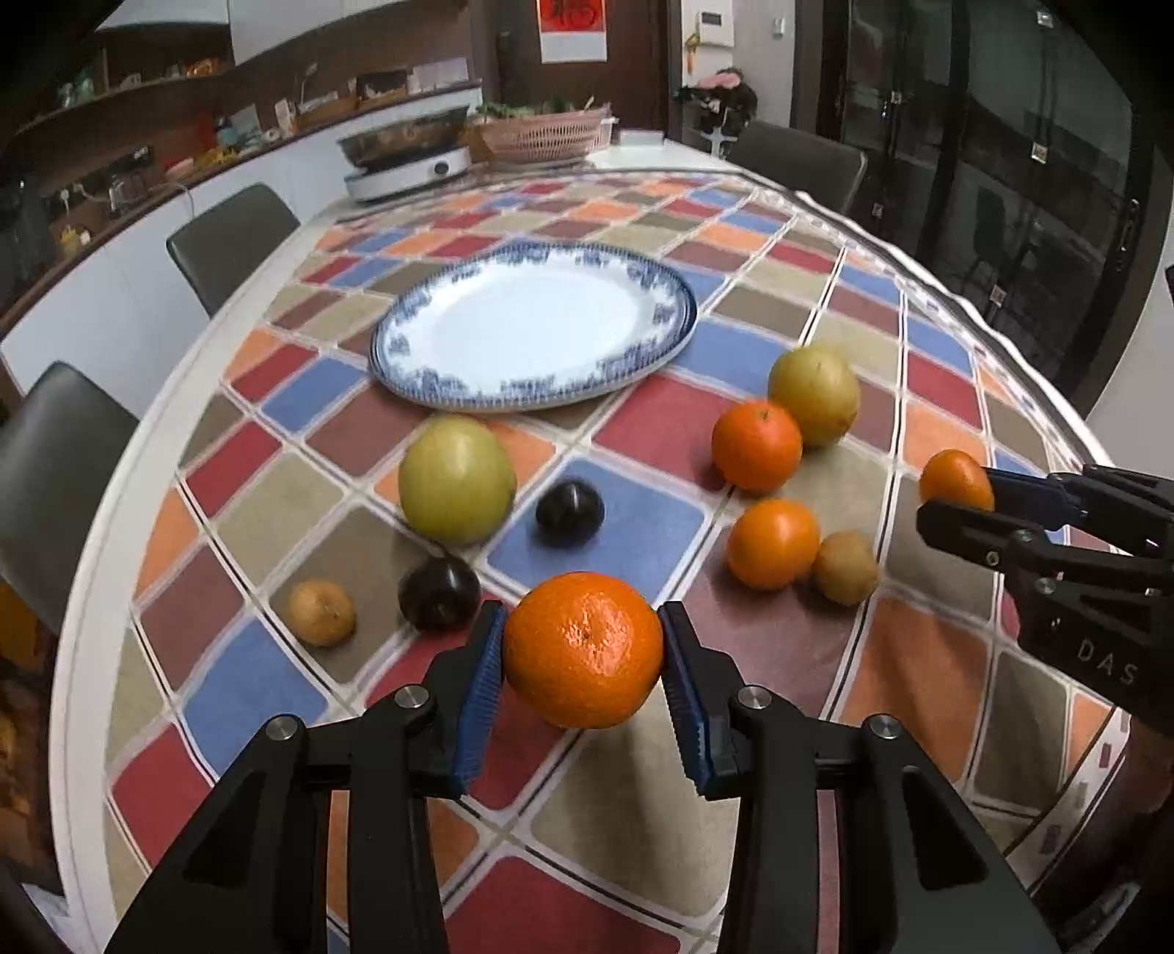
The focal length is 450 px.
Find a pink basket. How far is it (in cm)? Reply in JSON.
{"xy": [556, 137], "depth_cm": 58.1}
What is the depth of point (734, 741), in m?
0.068
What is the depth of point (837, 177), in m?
0.529
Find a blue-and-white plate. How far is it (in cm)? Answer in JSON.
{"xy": [527, 326], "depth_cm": 27.9}
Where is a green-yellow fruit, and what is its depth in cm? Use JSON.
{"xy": [458, 481], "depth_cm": 15.9}
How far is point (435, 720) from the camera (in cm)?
7.2
